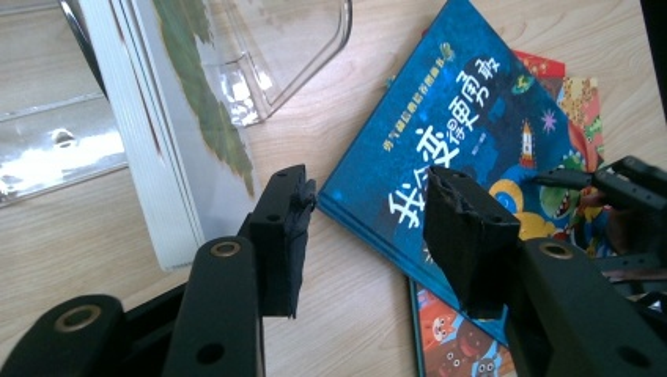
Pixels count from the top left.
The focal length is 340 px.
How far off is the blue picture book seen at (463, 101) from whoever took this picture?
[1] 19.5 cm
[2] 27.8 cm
2
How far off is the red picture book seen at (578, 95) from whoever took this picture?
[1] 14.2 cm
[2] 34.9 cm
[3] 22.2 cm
2
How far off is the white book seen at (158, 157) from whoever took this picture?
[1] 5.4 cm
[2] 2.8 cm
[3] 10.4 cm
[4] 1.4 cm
3
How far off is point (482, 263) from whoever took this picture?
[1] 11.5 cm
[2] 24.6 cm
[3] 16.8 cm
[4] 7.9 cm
4
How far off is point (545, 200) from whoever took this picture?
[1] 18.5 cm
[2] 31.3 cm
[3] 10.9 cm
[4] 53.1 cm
2
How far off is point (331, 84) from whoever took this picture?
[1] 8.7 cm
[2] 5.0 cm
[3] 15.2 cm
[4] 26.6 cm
4
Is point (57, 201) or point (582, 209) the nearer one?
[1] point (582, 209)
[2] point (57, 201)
2
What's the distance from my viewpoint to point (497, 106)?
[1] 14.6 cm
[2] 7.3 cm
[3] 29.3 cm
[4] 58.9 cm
3
